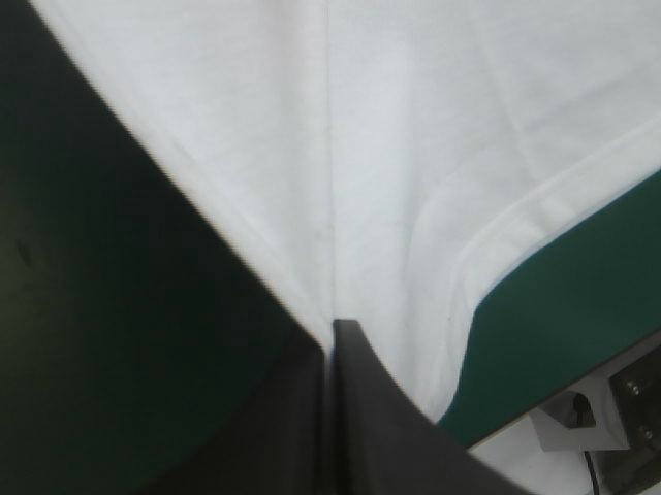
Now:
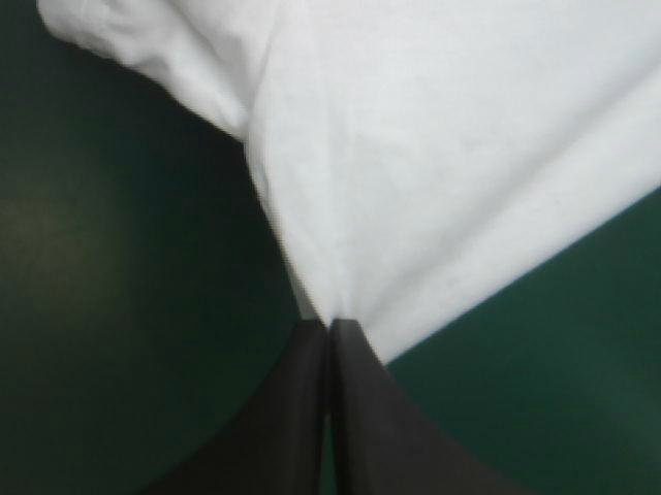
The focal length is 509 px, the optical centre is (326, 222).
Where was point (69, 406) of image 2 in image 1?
out of view
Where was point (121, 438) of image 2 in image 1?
out of view
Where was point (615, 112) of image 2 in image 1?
out of view
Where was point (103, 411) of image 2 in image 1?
out of view
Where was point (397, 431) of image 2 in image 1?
on the gripper
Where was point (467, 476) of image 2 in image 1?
on the gripper
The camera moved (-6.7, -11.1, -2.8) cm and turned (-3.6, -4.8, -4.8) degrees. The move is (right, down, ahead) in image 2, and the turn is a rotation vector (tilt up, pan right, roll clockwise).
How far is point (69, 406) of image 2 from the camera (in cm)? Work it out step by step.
In image 1: out of view, so can't triangulate
Depth ≈ 17.5 cm
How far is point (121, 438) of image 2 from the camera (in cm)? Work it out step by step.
In image 1: out of view, so can't triangulate
Depth ≈ 18.2 cm
